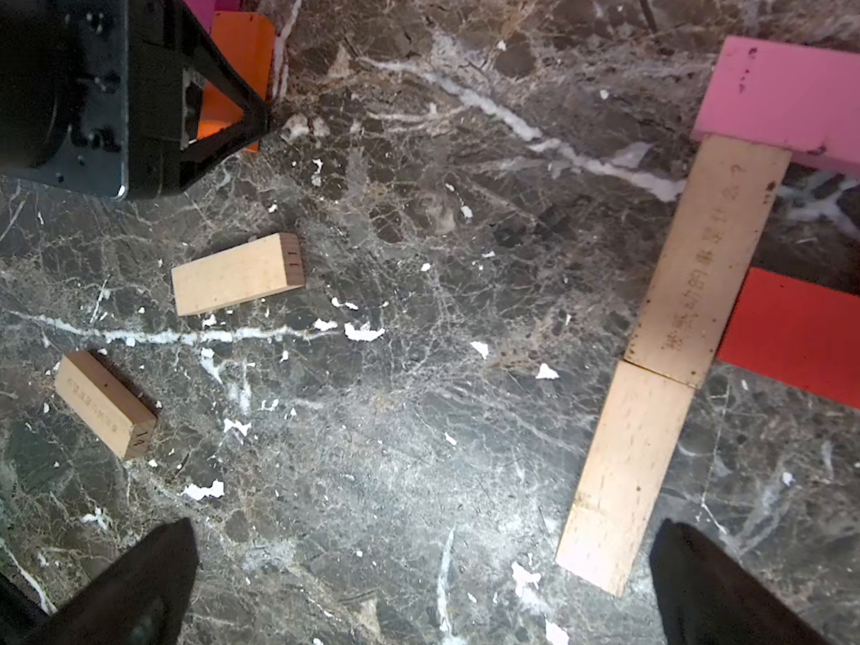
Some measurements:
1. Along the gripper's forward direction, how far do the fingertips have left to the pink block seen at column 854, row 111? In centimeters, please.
About 8.2 centimeters, forward only.
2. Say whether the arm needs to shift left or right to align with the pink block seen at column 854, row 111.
Confirmed: right.
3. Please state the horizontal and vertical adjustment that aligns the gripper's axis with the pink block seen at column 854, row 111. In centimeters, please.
Shift 12.7 centimeters right and 6.7 centimeters up.
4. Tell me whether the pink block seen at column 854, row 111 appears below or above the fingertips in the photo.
In the photo, the pink block seen at column 854, row 111 is above the fingertips.
